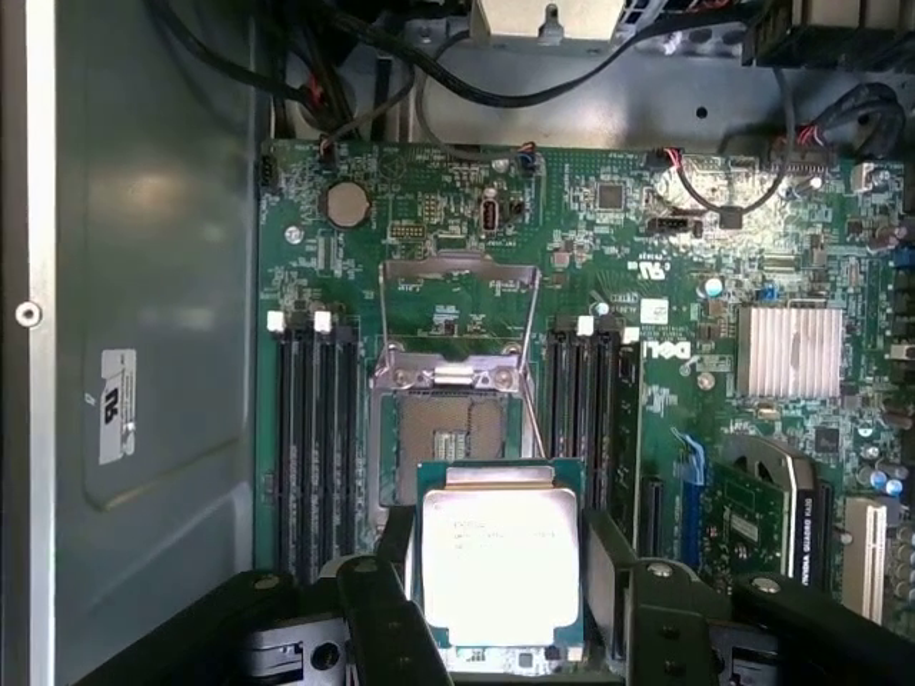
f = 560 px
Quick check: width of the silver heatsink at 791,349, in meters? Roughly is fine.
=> ~0.05 meters
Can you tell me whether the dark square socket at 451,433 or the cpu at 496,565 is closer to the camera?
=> the cpu
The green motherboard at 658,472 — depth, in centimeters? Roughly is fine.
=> ~27 centimeters
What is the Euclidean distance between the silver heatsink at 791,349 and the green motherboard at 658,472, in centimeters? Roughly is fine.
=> ~8 centimeters
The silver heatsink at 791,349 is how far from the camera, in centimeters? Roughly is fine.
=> ~26 centimeters
